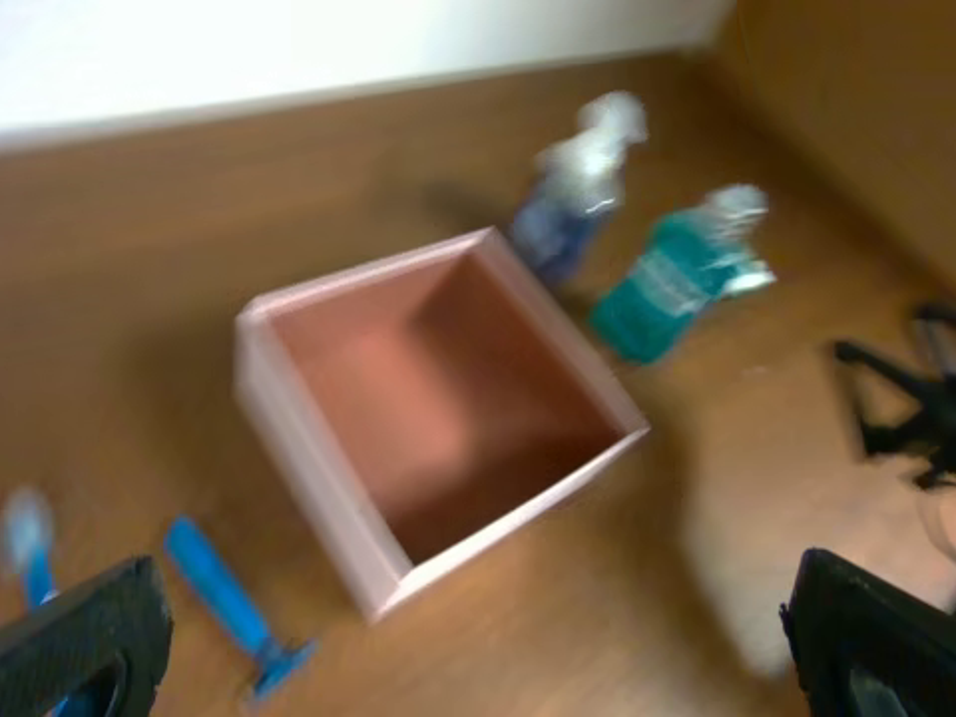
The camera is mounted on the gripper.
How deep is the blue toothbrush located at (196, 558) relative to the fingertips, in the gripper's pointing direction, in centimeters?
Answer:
21.9
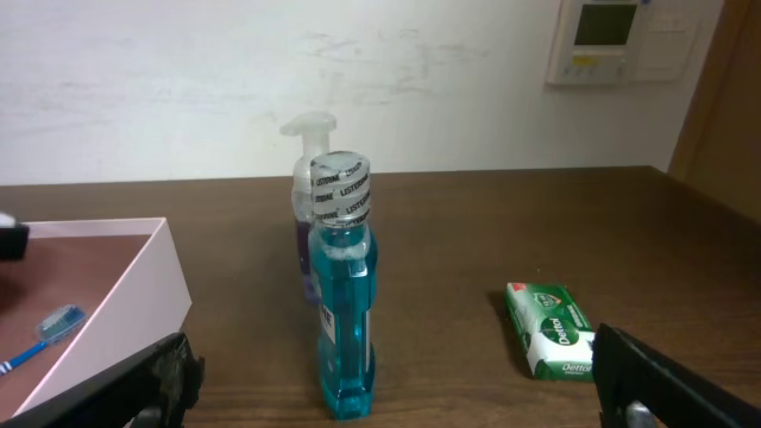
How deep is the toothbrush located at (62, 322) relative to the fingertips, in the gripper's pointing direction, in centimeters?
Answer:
17.6
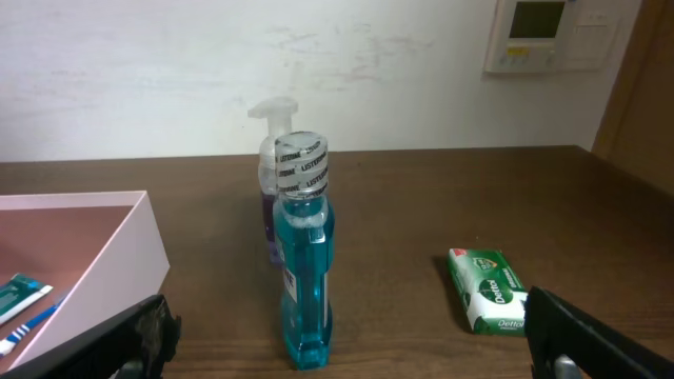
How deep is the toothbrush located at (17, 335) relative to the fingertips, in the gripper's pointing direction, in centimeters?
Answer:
12.9
